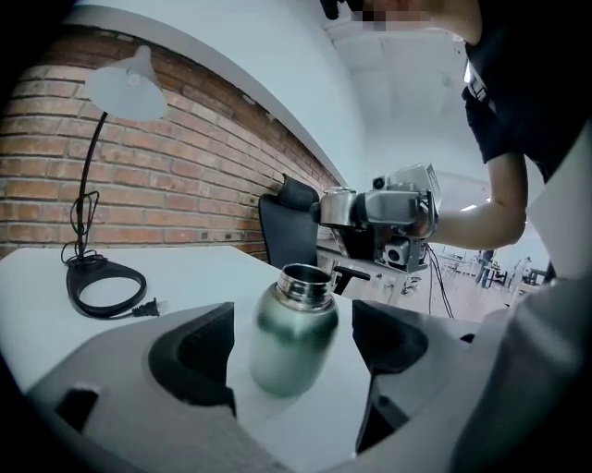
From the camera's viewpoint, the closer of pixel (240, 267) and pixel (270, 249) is pixel (240, 267).
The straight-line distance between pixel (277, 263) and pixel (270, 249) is 8.3 centimeters.
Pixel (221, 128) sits 44.2 centimeters from the camera.
